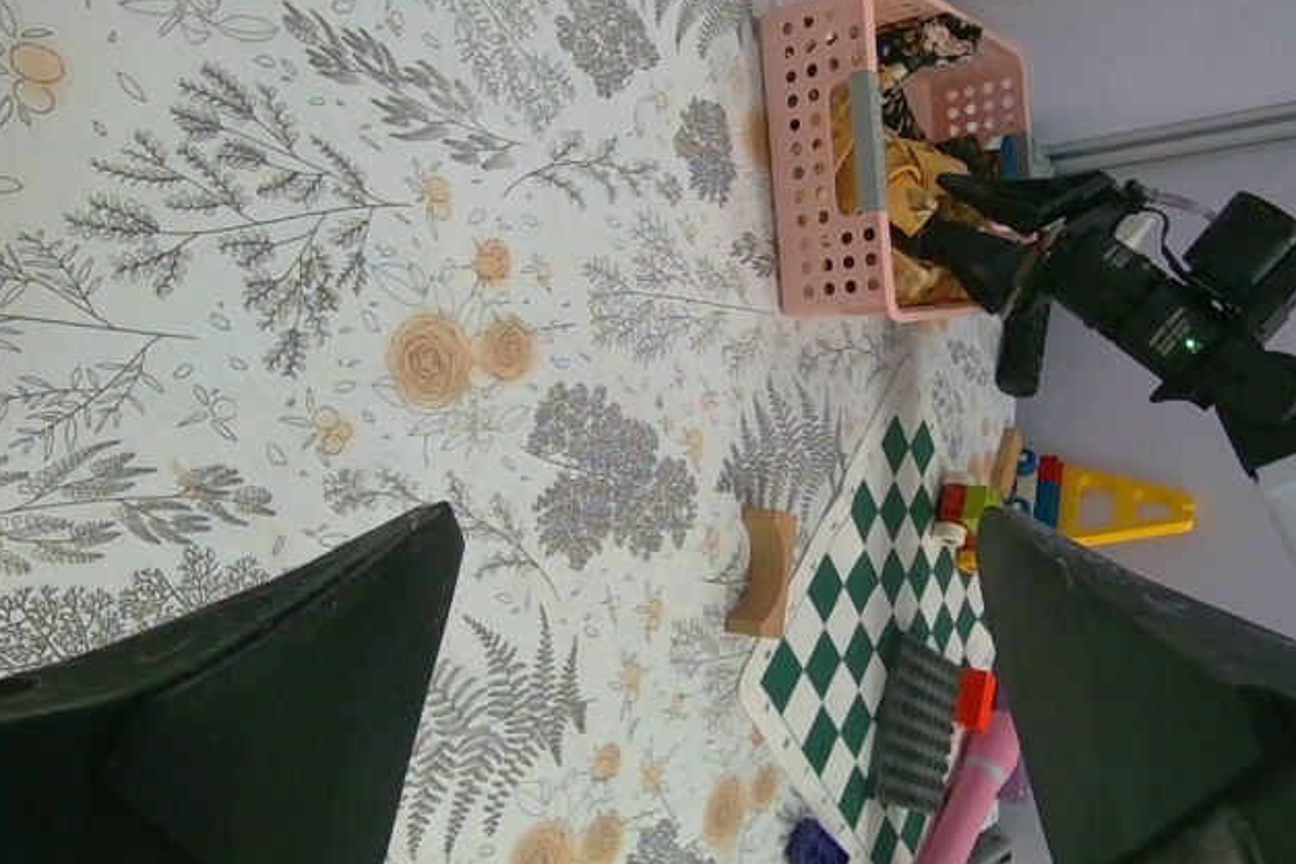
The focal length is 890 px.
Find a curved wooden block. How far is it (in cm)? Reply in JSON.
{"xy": [772, 526], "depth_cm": 53.8}
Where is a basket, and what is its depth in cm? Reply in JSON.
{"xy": [966, 94], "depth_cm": 74.8}
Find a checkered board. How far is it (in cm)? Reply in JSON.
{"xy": [881, 588], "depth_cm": 68.8}
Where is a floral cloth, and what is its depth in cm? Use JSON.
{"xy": [333, 153], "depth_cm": 33.2}
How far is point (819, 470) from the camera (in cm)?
61.9
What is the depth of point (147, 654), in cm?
8.4
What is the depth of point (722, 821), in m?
0.523
